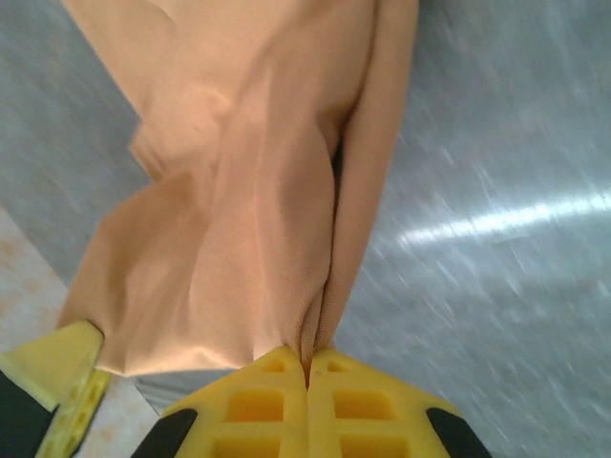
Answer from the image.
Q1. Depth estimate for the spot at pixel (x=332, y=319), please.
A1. About 95 mm from the camera.

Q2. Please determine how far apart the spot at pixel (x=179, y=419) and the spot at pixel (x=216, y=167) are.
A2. Roughly 174 mm in a straight line.

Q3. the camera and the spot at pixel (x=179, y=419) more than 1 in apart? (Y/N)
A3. Y.

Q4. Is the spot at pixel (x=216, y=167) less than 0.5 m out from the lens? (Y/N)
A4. Y.

